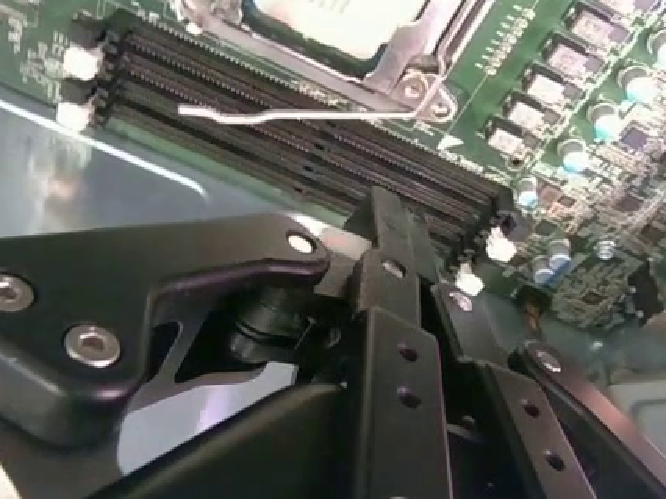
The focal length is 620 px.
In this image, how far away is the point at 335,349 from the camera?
10.1 centimetres

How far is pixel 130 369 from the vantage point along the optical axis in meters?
0.069

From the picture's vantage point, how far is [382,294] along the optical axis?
0.356ft

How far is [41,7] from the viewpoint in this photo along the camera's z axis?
7.73 inches

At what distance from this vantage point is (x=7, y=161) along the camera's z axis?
20.0cm

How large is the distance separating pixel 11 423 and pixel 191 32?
0.489 feet

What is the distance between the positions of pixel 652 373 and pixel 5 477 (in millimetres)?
206

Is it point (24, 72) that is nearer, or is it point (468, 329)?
point (468, 329)

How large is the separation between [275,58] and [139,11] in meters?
0.044

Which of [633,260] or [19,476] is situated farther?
[633,260]

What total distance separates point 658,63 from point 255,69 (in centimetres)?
12.2

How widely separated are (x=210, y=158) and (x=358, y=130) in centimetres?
5.7

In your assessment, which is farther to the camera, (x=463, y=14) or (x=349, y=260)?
(x=463, y=14)

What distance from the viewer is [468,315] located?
0.121 metres

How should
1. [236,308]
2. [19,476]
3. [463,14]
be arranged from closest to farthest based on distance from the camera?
[19,476] < [236,308] < [463,14]

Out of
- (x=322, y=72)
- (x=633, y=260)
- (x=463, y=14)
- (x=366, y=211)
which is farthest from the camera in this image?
(x=633, y=260)

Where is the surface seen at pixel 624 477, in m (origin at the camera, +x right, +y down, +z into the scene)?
(0.046, 0.036, 0.095)

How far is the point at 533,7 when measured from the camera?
0.573 ft

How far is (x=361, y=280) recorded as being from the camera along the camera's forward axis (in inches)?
4.30

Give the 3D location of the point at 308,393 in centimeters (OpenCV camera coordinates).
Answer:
(-0.3, 2.0, 8.5)

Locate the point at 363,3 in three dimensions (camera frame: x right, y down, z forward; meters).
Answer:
(0.009, -0.069, 0.174)

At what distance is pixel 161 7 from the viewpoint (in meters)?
0.191

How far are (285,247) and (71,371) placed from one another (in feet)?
0.154
